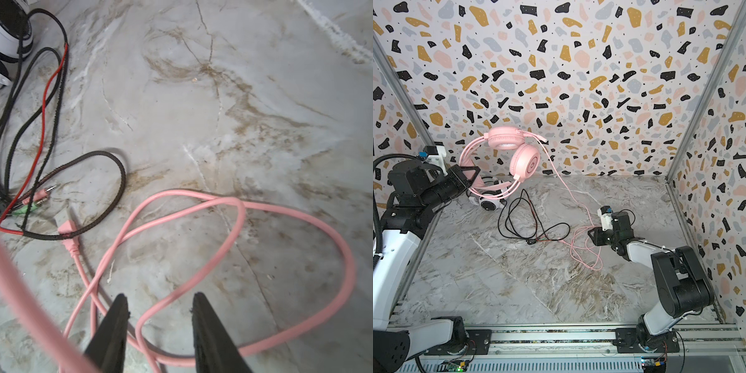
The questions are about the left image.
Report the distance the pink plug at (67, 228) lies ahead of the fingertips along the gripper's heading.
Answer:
About 10.3 centimeters, forward only.
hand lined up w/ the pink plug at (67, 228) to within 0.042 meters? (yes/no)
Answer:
No
